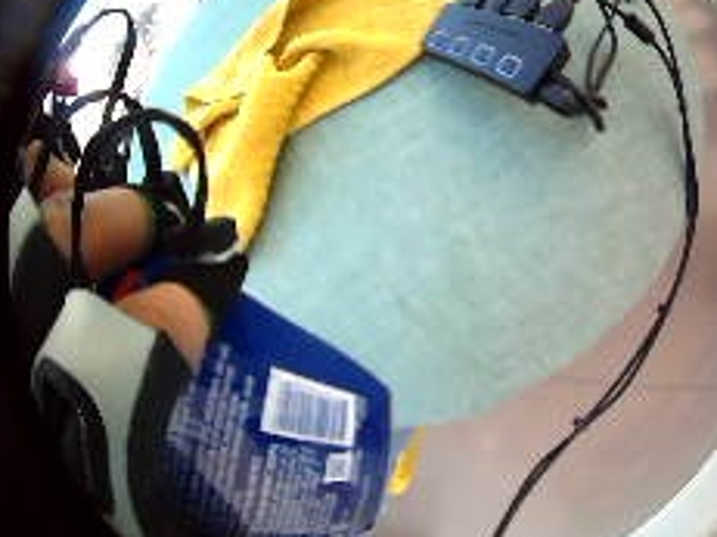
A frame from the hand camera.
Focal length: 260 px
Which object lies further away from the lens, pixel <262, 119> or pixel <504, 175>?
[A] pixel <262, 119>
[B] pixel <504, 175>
A

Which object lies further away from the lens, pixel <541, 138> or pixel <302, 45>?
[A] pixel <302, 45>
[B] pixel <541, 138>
A

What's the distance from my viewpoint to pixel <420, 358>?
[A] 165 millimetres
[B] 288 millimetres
A

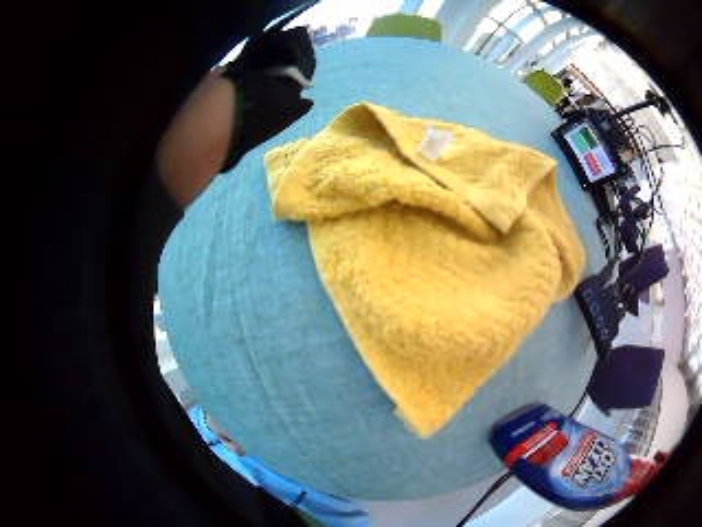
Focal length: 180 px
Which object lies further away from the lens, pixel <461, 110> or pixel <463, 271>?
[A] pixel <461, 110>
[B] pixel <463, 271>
A

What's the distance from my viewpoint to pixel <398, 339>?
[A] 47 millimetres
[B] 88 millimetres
B

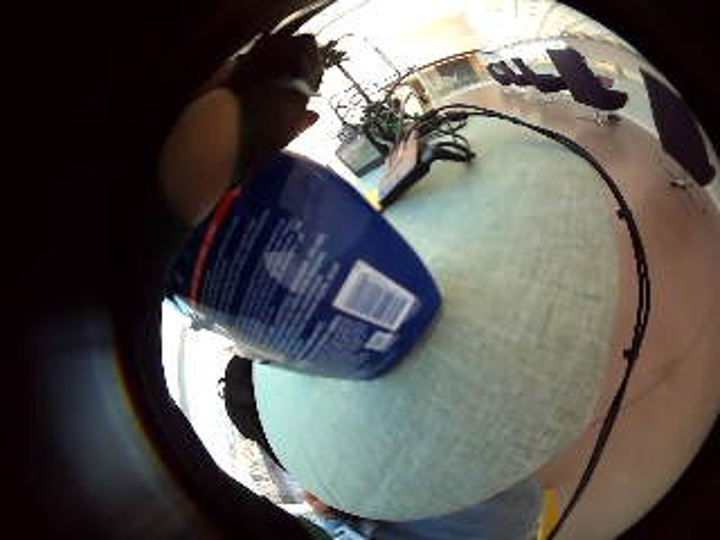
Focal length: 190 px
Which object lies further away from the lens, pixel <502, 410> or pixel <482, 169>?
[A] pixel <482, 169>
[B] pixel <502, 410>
A

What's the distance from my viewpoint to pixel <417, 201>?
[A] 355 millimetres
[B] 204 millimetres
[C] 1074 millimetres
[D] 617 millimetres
B

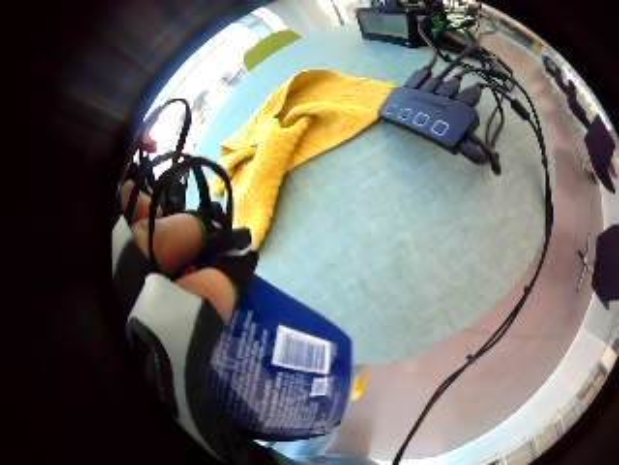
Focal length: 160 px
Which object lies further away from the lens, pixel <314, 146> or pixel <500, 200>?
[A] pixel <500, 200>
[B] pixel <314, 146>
B

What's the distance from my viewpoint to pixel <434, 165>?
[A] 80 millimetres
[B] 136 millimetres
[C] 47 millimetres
B

